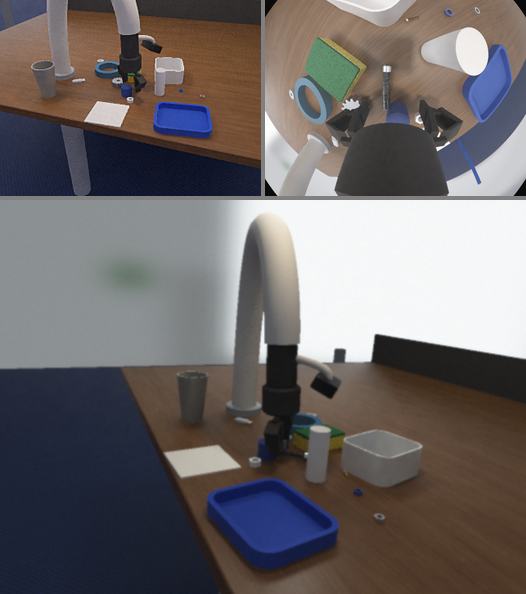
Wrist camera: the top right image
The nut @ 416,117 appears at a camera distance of 15.6 cm.
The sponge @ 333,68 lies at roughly 10.0 cm from the camera.
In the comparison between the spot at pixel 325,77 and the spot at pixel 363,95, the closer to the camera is the spot at pixel 325,77.
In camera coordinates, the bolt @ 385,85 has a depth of 13.1 cm.
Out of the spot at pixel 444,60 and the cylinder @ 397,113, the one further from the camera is the cylinder @ 397,113.
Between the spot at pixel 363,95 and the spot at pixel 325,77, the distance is 6.8 cm.
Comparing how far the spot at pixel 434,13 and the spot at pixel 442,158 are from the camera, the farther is the spot at pixel 442,158.
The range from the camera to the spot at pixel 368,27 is 10.6 cm.
